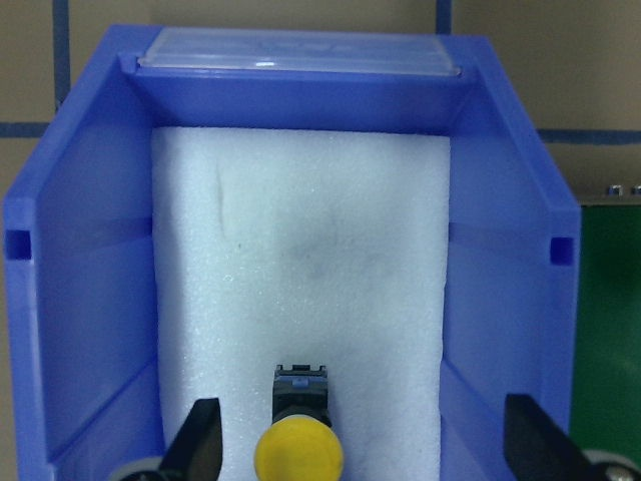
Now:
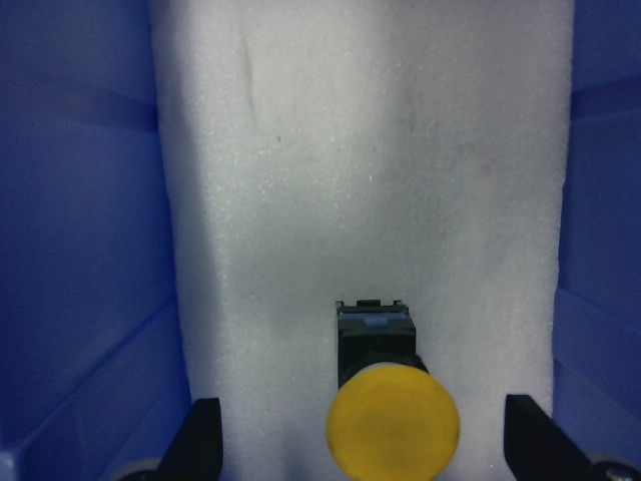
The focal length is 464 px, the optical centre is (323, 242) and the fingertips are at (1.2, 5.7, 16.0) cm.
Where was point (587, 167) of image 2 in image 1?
[458, 277]
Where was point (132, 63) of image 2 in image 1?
[137, 193]
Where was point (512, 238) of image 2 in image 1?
[408, 323]
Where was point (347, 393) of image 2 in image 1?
[268, 434]
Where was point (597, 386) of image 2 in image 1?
[462, 436]
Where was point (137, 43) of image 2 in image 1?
[142, 178]
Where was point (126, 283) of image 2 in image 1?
[123, 349]
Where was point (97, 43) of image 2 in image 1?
[116, 190]
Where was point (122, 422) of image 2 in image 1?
[114, 452]
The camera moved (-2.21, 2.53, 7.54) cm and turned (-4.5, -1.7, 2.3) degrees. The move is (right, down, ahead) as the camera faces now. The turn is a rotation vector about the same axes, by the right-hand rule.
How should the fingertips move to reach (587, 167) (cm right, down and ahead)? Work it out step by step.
In image 1: (458, 277)
Lens distortion: small
Without the rotation = (458, 277) rotated by (4.5, 1.7, -2.3) degrees = (473, 235)
Parallax in x = 473 - 587 = -114 px
Pixels from centre = 473 - 323 = 150 px
Depth = (focal length × move right - pixels from centre × move ahead) / parallax = (464 × (-2.21) - 150 × 7.54) / (-114) = (-1025.44 - 1131) / (-114) = -2156.44 / (-114) = 18.9 cm
Right of the camera = (x - centre x) × depth / focal length = (587 - 323) × 18.9 / 464 = 10.8 cm
Down from the camera = (y - centre y) × depth / focal length = (167 - 242) × 18.9 / 464 = -3.1 cm
Offset = (right, down, depth) - fingertips = (10.8, -3.1, 18.9) - (1.2, 5.7, 16.0) = (9.6, -8.8, 2.9) cm
If I closed now, would that point be between the fingertips? no
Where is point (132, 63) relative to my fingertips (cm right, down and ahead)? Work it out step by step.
In image 1: (137, 193)
Lens distortion: small
Without the rotation = (137, 193) rotated by (4.5, 1.7, -2.3) degrees = (148, 164)
Parallax in y = 164 - 63 = 101 px
Pixels from centre = 164 - 242 = -78 px
Depth = (focal length × move down - pixels from centre × move ahead) / parallax = (464 × 2.53 - (-78) × 7.54) / 101 = (1173.92 - (-588.12)) / 101 = 1762.04 / 101 = 17.4 cm
Right of the camera = (x - centre x) × depth / focal length = (132 - 323) × 17.4 / 464 = -7.2 cm
Down from the camera = (y - centre y) × depth / focal length = (63 - 242) × 17.4 / 464 = -6.7 cm
Offset = (right, down, depth) - fingertips = (-7.2, -6.7, 17.4) - (1.2, 5.7, 16.0) = (-8.4, -12.4, 1.4) cm
If I closed now, would that point be between the fingertips? no
